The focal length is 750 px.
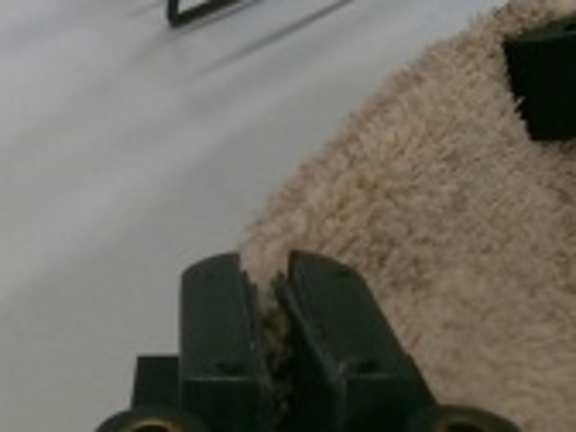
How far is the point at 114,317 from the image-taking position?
0.189m

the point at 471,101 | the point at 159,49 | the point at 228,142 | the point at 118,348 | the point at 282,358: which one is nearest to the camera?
the point at 282,358

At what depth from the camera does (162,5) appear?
28.8cm

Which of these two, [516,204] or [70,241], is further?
[70,241]

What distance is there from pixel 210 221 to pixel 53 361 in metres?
0.067

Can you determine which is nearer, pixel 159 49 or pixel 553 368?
pixel 553 368

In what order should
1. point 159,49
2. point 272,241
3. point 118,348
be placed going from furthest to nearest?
point 159,49 → point 118,348 → point 272,241

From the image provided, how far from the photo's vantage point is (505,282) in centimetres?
15.8

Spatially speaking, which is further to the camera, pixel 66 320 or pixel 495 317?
pixel 66 320

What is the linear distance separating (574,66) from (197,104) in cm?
13.1

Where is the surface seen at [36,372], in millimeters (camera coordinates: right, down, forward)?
(-61, 38, 172)

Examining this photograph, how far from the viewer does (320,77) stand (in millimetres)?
284

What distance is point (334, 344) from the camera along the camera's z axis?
8.1 centimetres

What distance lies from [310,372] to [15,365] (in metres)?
0.113

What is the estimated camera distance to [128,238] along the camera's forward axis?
8.18 inches

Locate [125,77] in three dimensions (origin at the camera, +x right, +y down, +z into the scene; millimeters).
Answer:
(-56, -47, 254)

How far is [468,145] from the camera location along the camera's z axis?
154mm

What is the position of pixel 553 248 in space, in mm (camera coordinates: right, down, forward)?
(56, 7, 168)

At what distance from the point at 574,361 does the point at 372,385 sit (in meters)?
0.112

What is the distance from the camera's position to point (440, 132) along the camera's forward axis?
151 mm

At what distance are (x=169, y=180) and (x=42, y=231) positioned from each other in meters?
0.044

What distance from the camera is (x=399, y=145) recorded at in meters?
0.144

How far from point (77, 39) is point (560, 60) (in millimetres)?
168
